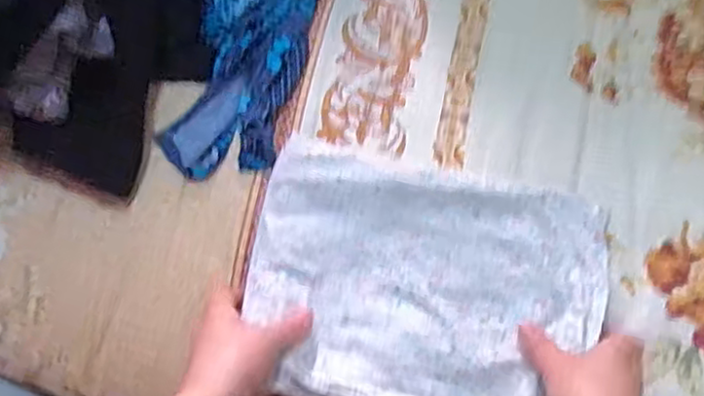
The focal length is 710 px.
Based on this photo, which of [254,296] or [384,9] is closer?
[254,296]

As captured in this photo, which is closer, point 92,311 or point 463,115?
point 92,311

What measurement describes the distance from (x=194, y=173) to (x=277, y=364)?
0.181 m

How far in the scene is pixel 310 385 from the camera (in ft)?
1.664

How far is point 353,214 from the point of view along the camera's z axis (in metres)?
0.557

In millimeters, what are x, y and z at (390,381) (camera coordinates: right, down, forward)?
(26, 128, 518)

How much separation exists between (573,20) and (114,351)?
19.44 inches

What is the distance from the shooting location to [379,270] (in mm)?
547

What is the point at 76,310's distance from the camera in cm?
54.7

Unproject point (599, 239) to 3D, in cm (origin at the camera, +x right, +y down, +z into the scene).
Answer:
(19.1, 3.1, 57.2)

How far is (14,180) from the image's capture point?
22.62 inches

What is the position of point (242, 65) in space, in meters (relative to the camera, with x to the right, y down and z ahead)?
(-0.097, -0.117, 0.613)

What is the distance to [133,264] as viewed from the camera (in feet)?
1.819

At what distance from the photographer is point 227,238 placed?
1.866 ft

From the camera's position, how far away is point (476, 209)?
1.857 feet

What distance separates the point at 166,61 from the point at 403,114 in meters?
0.210

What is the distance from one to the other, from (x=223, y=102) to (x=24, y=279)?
21.3 cm

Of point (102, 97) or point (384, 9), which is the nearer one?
point (102, 97)

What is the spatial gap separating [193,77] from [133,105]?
0.214 feet

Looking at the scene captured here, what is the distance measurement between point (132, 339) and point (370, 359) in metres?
0.182

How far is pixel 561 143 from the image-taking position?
2.016ft
